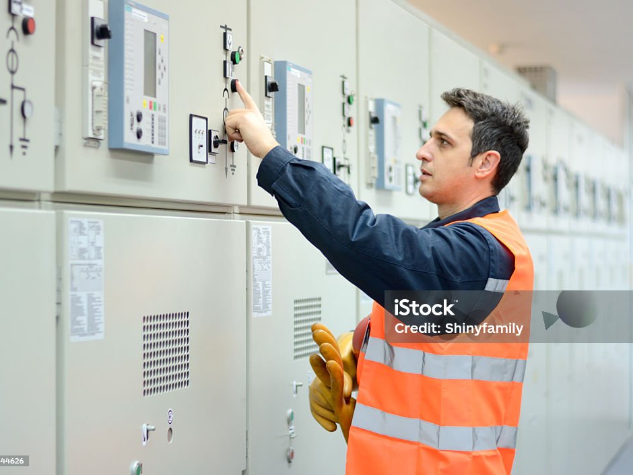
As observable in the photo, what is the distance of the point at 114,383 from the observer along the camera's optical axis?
171 centimetres

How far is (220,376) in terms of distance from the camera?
2.10 metres

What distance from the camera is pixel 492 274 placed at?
1892mm

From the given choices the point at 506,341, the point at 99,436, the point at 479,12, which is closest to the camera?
the point at 99,436

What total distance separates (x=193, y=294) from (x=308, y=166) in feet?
1.60

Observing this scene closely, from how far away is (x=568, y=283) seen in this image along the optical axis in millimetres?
5916

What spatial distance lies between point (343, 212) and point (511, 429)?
0.82 m

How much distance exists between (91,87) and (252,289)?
0.84 m

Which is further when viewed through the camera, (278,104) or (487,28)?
(487,28)

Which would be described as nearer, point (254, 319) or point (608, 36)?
point (254, 319)

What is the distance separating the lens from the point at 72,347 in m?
1.59

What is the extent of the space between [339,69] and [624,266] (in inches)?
254

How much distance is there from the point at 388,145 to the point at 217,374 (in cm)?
134

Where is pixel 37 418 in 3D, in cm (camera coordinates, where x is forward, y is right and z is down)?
(150, -56, 36)

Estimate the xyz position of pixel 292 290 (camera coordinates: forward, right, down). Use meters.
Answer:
(2.48, -0.08, 0.17)

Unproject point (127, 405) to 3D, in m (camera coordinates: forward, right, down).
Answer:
(1.76, -0.44, 0.40)

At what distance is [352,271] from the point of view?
1.79 metres

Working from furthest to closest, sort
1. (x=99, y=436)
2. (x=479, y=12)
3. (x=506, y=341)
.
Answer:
(x=479, y=12)
(x=506, y=341)
(x=99, y=436)

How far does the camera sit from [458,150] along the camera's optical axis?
2.12m

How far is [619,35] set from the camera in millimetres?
6154

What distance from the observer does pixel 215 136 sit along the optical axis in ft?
6.68

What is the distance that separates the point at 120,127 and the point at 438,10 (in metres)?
4.38
